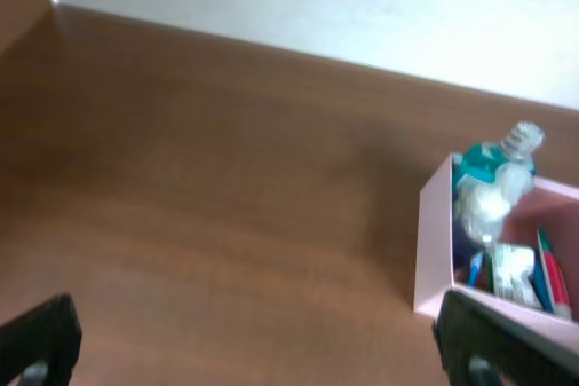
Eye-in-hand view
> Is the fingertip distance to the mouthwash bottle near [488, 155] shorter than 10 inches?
No.
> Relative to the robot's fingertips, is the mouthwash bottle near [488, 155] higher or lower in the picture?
Higher.
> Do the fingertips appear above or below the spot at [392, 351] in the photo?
Above.
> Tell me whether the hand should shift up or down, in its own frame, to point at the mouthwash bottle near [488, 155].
Down.
